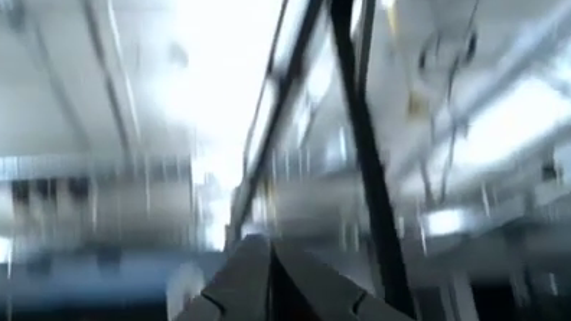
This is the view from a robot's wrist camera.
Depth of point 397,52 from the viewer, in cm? It's roughly 267.0 centimetres from the lens.
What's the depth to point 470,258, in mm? The camera is 4959 millimetres from point 470,258.
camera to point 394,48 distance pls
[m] Maybe 2.646 metres.
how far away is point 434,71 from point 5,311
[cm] ~440.1 centimetres
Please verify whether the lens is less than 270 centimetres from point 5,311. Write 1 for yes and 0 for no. 0
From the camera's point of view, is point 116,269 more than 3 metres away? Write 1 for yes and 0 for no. 1
